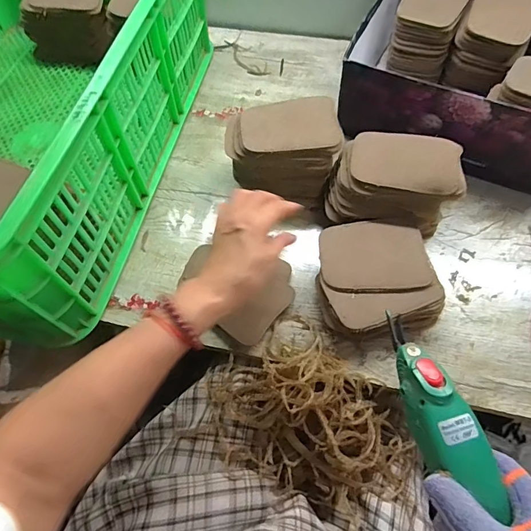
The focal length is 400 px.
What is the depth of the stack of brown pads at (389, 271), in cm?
46.6
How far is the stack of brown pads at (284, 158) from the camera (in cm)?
53.5
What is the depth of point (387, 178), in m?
0.448
